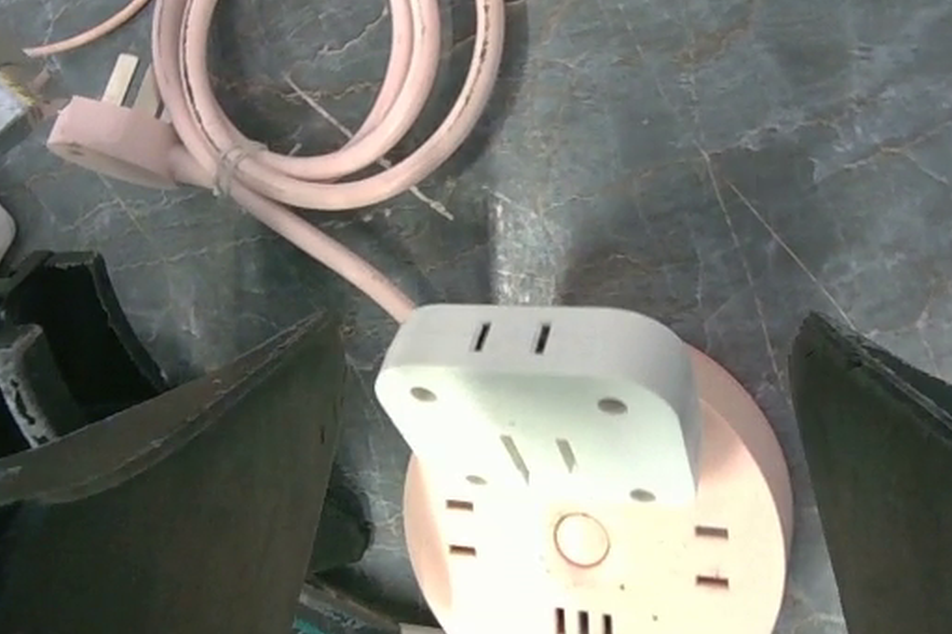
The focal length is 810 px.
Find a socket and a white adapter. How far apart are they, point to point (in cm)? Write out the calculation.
Socket: pixel (582, 590), depth ≈ 20.3 cm
White adapter: pixel (537, 398), depth ≈ 16.2 cm
Gap across the image ≈ 5.8 cm
Depth gap = 20.3 - 16.2 = 4.1 cm
Distance = √(gap across the image² + depth gap²) = √(5.8² + 4.1²) = 7.1 cm
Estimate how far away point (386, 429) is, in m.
0.249
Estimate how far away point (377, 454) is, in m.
0.251
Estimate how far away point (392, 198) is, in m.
0.238
